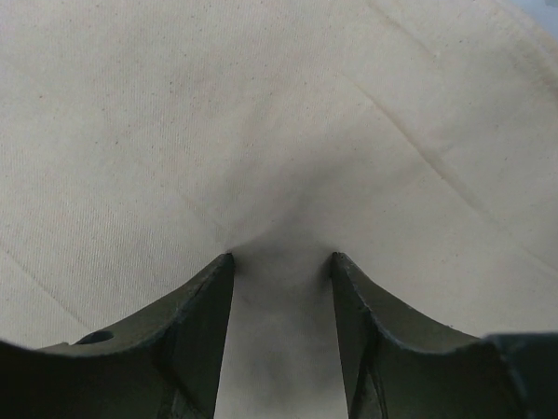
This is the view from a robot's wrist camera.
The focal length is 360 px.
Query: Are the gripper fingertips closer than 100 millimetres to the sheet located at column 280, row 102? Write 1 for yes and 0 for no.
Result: 1
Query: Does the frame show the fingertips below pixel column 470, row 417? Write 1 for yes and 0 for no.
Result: 0
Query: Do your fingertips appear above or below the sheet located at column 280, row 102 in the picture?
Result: below
